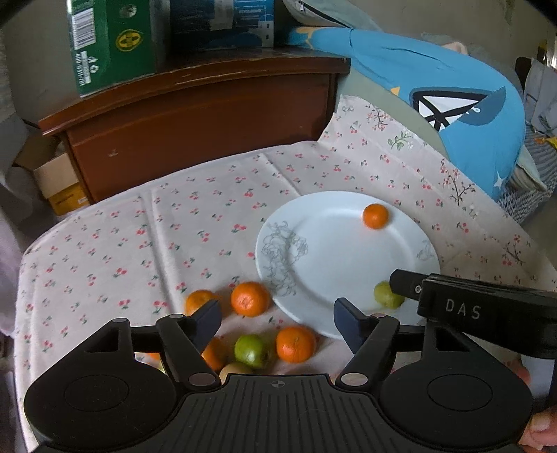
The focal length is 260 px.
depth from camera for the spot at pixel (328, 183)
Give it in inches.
15.0 in or so.
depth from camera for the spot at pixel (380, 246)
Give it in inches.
11.4 in or so.
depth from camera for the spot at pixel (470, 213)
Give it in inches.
10.7 in or so.
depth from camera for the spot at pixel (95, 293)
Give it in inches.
9.5 in or so.
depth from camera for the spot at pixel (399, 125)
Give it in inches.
12.7 in or so.
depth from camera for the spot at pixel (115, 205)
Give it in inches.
13.2 in or so.
